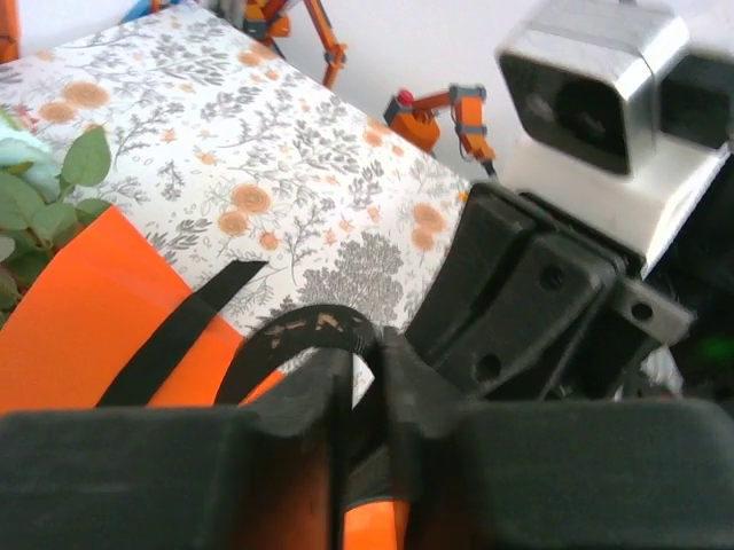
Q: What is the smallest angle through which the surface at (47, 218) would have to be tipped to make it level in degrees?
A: 16
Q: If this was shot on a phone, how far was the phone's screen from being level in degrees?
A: 42
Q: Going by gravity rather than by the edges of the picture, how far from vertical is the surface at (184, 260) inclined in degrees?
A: 90
